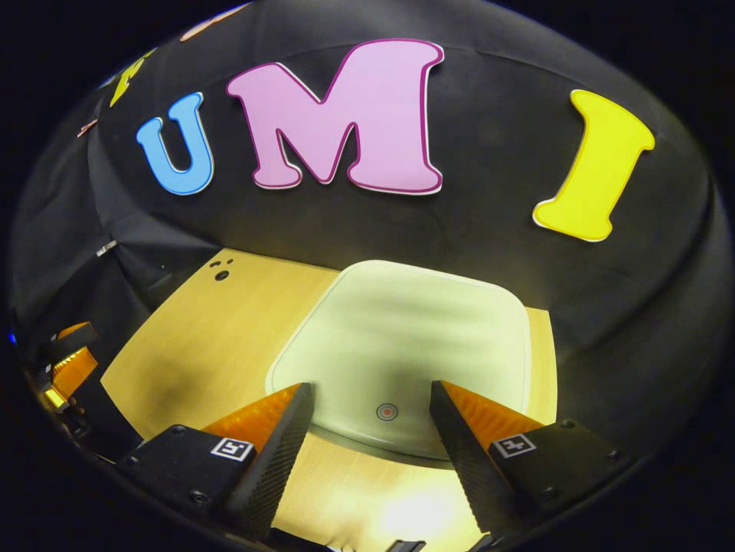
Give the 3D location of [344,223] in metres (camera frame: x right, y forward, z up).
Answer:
(-0.045, 0.476, 0.118)

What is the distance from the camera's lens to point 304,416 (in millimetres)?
118

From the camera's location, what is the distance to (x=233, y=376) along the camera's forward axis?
1.438 feet

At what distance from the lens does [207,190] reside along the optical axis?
1.571ft

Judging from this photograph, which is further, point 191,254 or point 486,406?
point 191,254

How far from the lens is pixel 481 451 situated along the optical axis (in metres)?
0.062

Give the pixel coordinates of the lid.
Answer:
(406, 337)

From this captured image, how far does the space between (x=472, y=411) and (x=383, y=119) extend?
14.40 inches

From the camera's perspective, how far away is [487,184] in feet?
1.002

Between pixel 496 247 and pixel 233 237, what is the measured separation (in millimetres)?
711

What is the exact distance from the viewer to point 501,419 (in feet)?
0.279

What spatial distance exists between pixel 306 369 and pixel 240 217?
536 mm

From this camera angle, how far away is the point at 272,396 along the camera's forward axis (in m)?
0.121

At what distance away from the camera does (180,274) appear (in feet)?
2.591

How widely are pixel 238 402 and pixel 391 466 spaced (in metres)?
0.330

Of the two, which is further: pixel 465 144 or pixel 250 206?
pixel 250 206

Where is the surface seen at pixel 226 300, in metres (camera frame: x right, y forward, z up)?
(-0.406, 0.619, -0.074)

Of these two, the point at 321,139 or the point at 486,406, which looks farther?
the point at 321,139
